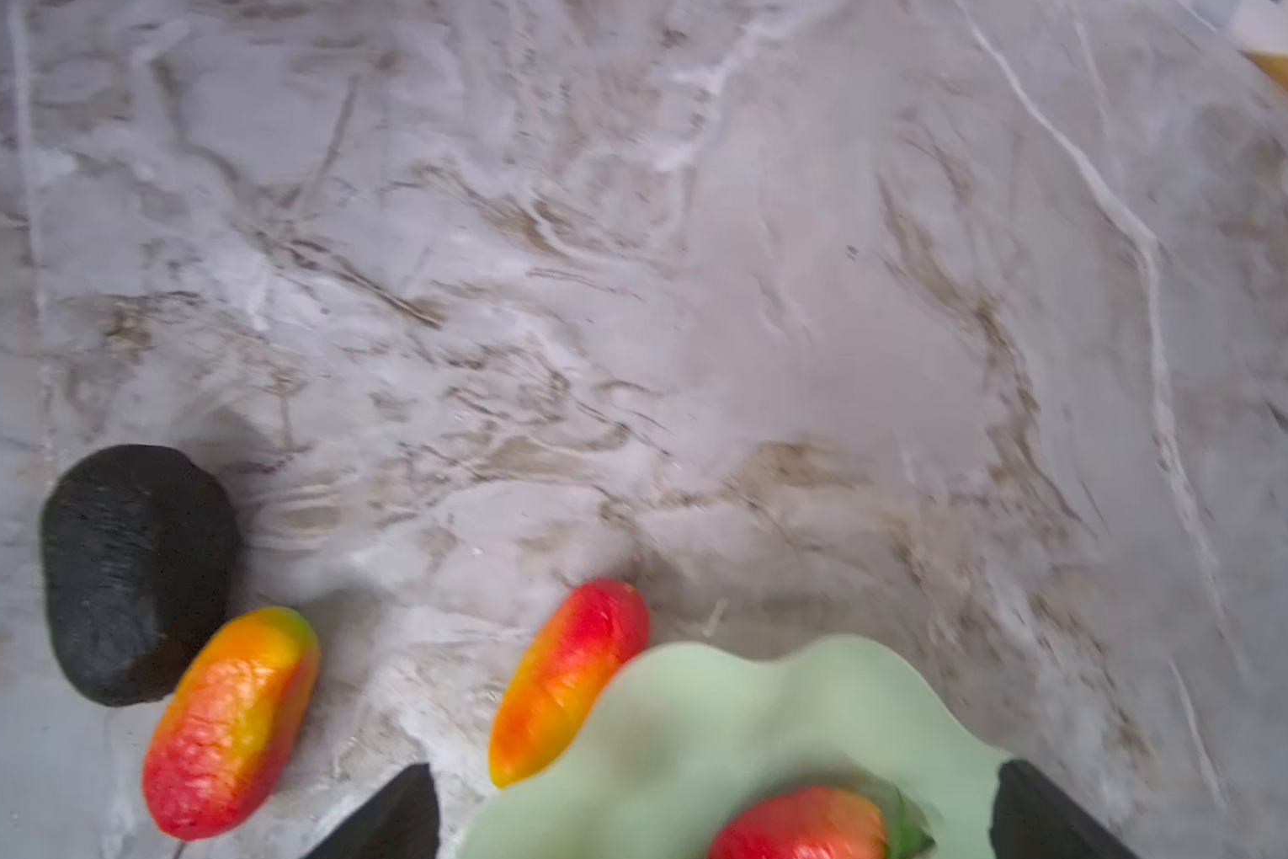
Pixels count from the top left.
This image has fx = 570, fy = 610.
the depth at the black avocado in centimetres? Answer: approximately 20.3 cm
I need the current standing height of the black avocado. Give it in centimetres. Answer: approximately 4.5 cm
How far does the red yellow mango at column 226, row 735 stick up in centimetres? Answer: approximately 4.0 cm
